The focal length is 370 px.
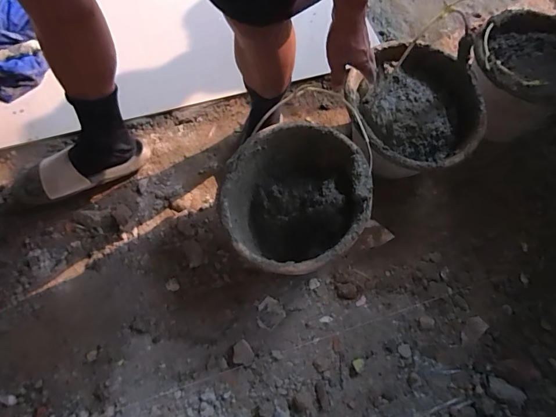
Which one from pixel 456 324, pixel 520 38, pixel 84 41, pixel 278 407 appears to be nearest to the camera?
pixel 84 41

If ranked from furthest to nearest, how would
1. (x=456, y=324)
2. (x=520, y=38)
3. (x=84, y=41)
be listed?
(x=520, y=38), (x=456, y=324), (x=84, y=41)

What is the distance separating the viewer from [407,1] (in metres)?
1.102

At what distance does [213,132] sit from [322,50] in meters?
0.419

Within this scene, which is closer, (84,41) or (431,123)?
(84,41)

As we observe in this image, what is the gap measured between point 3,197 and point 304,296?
2.242 ft

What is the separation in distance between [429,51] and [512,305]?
55.8 cm

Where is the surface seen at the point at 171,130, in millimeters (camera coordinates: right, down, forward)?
(-257, -186, 885)

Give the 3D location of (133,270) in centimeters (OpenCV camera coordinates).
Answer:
(-29.9, 12.9, 76.1)

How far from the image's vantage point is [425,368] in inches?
28.13

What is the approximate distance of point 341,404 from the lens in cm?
69.0

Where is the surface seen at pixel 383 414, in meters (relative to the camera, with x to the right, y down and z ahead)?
(0.195, 0.382, 0.684)

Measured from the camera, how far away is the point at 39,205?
2.583ft

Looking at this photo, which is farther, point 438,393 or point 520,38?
point 520,38

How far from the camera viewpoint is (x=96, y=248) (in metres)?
0.782

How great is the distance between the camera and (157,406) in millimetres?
664

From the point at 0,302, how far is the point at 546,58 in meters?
1.233

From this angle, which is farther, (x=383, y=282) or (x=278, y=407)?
(x=383, y=282)

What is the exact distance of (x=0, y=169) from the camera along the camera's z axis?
828 mm

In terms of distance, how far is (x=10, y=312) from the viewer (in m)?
0.717

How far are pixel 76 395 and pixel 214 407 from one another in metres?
0.254

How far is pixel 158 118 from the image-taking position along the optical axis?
0.889m

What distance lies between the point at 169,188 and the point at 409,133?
1.738ft
